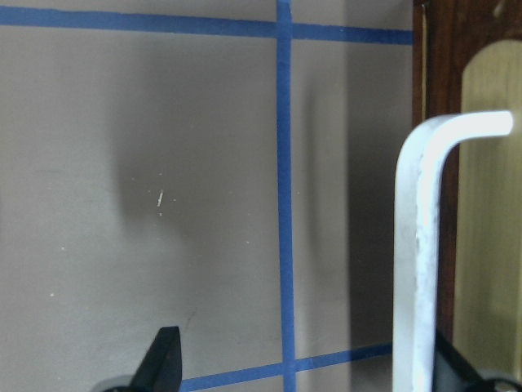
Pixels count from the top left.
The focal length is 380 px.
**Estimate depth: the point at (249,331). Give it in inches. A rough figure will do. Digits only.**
11

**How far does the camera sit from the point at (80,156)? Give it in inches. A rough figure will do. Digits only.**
9

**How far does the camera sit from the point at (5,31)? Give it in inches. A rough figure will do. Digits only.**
8

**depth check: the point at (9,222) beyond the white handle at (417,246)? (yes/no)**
yes

